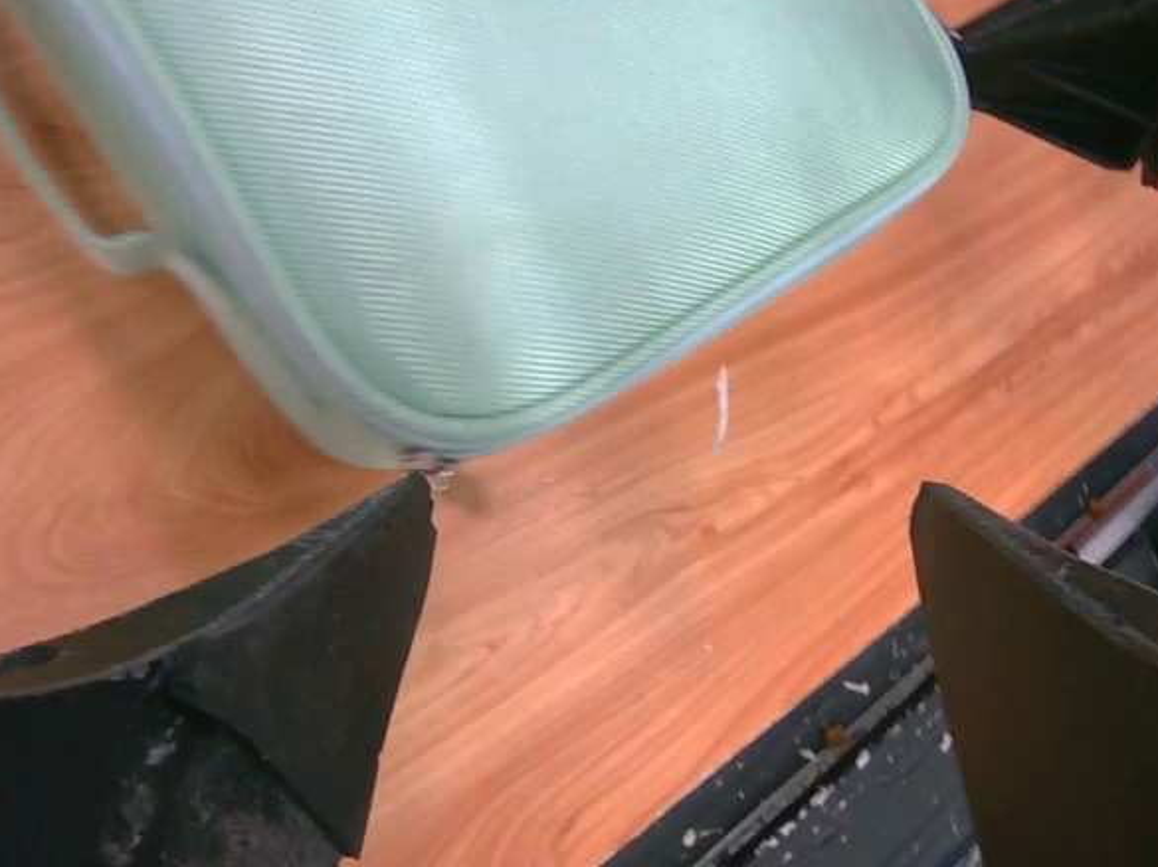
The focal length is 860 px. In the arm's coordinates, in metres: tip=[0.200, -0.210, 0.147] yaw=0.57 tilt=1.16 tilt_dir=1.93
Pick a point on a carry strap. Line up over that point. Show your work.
Carry strap: at (125, 252)
Going straight down, the gripper lands at: (473, 539)
Offset right in the image ≈ -0.104 m
Offset up in the image ≈ 0.073 m
Image right, in the arm's axes = (cos(yaw), sin(yaw)) = (cos(0.57), sin(0.57)) = (0.842, 0.540)
Image up, in the arm's axes = (-sin(yaw), cos(yaw)) = (-0.540, 0.842)
Move = offset right × image right + offset up × image up = -0.104 × (0.842, 0.540) + 0.073 × (-0.540, 0.842) = (-0.127, 0.005) m
New position = tip + move = (0.200, -0.210) + (-0.127, 0.005) = (0.073, -0.205) m
Length of the move = √((-0.127)² + 0.005²) = 0.127 m
Lined up before moving (within 0.02 m)? 0.127 ≥ 0.02, so no
